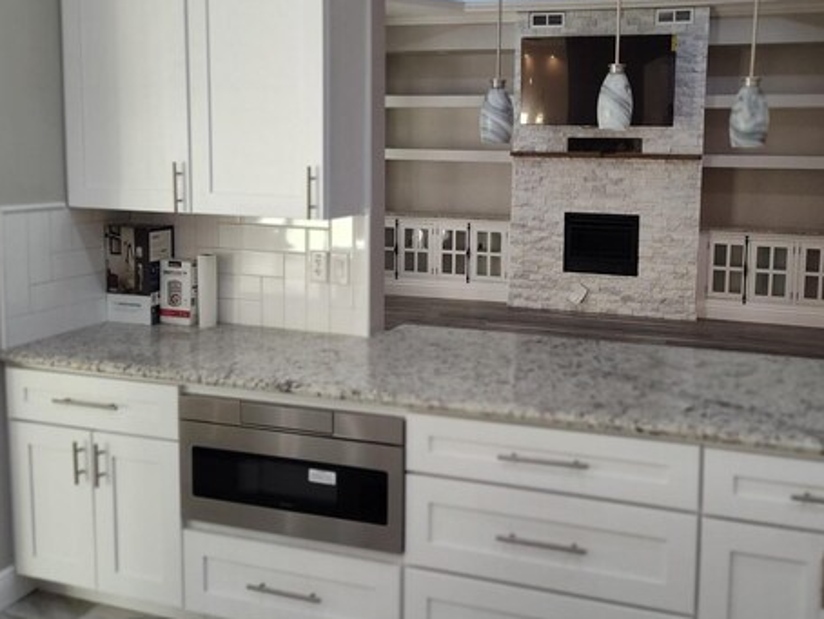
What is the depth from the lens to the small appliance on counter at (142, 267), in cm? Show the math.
Edge pixels: (139, 223), (139, 324)
True size across the view ≈ 36.6 cm
Apparent size = 324 − 223 = 101 px
Focal length ≈ 760 px
Distance from the camera = focal length × true size / apparent size = 760 × 36.6 / 101 = 275.4 cm
